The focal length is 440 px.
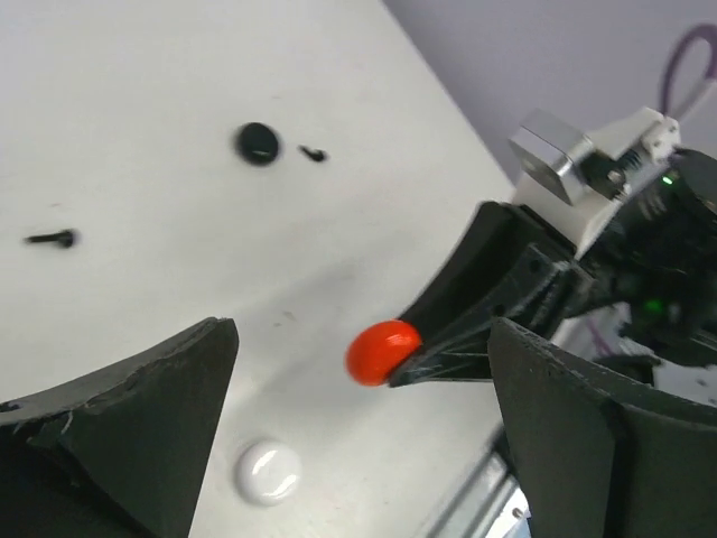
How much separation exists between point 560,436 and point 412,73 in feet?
2.358

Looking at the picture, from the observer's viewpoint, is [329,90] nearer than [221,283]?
No

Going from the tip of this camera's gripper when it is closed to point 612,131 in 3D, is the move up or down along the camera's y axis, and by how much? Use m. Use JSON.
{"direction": "up", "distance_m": 0.087}

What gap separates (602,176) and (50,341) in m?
0.371

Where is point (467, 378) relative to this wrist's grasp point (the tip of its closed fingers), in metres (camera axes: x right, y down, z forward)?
(0.071, 0.051, 0.138)

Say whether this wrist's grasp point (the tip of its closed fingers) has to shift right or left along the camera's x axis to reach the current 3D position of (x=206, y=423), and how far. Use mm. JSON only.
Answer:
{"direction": "left", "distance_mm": 43}

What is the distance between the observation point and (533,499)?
0.355 ft

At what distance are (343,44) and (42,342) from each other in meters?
0.551

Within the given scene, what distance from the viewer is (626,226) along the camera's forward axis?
10.83 inches

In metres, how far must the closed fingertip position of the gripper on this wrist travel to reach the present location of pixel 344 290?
0.320

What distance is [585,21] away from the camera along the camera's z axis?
2.017ft

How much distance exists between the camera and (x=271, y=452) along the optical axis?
14.23 inches

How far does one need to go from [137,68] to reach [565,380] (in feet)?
1.648

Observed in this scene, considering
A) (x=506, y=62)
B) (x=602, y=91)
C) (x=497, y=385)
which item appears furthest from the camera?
(x=506, y=62)

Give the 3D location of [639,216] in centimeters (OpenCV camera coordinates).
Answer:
(17.2, -3.5, 26.8)

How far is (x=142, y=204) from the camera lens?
0.392m

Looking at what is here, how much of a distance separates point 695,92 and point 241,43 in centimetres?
58.7

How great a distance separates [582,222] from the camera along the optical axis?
23.7cm

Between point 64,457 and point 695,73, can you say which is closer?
point 64,457

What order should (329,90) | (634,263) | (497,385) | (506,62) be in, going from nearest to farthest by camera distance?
(497,385), (634,263), (329,90), (506,62)

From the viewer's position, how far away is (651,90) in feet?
1.957

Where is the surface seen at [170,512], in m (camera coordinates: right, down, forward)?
(-0.044, 0.056, 0.103)

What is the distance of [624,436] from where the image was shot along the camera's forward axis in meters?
0.071

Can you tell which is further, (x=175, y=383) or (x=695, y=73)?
(x=695, y=73)

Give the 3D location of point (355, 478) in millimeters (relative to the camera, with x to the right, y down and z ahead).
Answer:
(-3, 184, 394)

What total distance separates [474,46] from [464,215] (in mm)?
313

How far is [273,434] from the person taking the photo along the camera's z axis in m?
0.372
